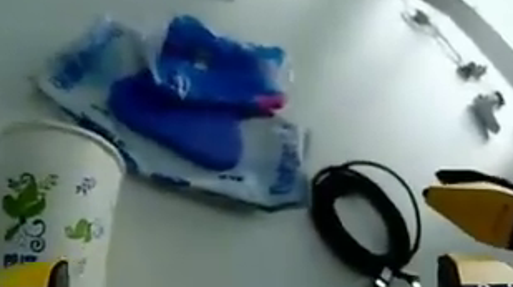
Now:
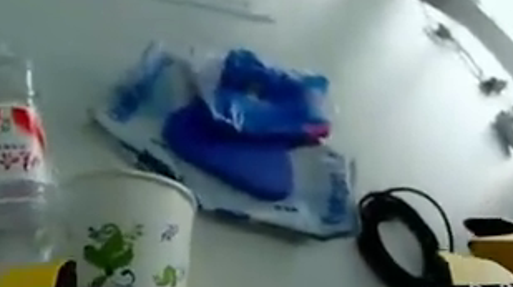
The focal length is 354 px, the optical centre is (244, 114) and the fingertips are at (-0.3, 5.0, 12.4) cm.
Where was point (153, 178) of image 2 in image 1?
[75, 130]
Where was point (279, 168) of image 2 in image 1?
[227, 138]
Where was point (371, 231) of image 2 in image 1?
[325, 205]
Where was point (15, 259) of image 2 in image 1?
out of view
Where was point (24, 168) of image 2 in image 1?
out of view
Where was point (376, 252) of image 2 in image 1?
[331, 227]
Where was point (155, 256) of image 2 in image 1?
[68, 208]
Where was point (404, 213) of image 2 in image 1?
[366, 188]
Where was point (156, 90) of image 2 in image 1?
[104, 60]
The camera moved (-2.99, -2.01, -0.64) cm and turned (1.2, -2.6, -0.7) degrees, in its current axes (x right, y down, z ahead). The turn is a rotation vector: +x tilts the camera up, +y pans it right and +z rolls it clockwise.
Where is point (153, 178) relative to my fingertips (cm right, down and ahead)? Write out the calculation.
In image 1: (75, 130)
Lens distortion: too large to triangulate
Depth by eye ≈ 16.0 cm
Right of the camera ≈ -4.3 cm
Down from the camera ≈ 3.0 cm
Offset = (right, down, depth) - fingertips = (-4.3, 3.0, 16.0) - (-0.3, 5.0, 12.4) = (-4.0, -2.0, 3.6) cm
If I closed now, would that point be between the fingertips? no
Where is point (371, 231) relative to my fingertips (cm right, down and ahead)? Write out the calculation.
In image 1: (325, 205)
Lens distortion: too large to triangulate
Depth by eye ≈ 27.3 cm
Right of the camera ≈ 10.7 cm
Down from the camera ≈ 9.9 cm
Offset = (right, down, depth) - fingertips = (10.7, 9.9, 27.3) - (-0.3, 5.0, 12.4) = (11.0, 4.9, 14.9) cm
If I closed now, would that point be between the fingertips? no
